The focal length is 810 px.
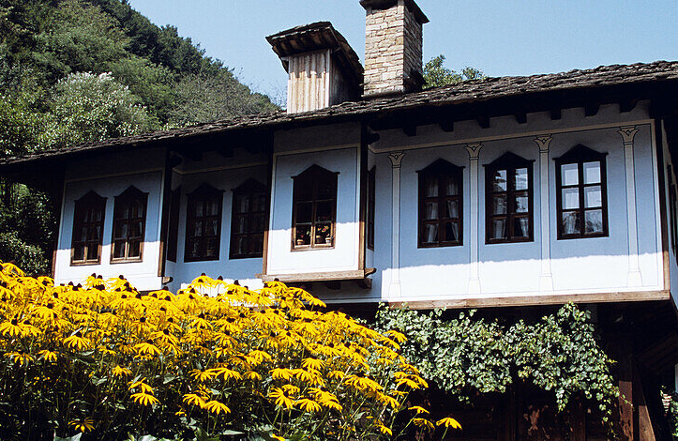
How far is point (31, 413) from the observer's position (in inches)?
221

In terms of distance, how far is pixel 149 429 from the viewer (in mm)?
5913

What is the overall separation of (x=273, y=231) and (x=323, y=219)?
0.87 metres

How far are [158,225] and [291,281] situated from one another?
118 inches

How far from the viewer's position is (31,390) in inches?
218

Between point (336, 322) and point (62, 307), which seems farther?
point (336, 322)

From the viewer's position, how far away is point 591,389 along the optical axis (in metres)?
10.9

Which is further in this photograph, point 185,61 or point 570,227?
point 185,61

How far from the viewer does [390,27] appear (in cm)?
1476

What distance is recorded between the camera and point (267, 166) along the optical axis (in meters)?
13.8

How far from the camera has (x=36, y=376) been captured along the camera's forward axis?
5628 mm

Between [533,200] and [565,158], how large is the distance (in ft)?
2.49

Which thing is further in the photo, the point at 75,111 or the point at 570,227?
the point at 75,111

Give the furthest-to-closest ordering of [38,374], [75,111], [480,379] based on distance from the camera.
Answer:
[75,111] > [480,379] > [38,374]

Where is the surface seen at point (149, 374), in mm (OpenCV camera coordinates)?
(-1371, 1116, 5844)

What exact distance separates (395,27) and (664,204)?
19.4 feet

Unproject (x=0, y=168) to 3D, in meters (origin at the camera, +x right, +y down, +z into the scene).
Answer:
(-6.67, -1.02, 16.02)

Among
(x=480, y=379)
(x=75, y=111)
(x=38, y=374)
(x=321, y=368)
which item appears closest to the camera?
(x=38, y=374)

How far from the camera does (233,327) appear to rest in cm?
634

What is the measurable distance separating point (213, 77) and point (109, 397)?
43.7 m

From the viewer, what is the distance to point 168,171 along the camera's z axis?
47.4 feet

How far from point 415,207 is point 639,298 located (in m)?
3.59

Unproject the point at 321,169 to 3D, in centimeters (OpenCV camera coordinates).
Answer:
(-29, -82, 1311)
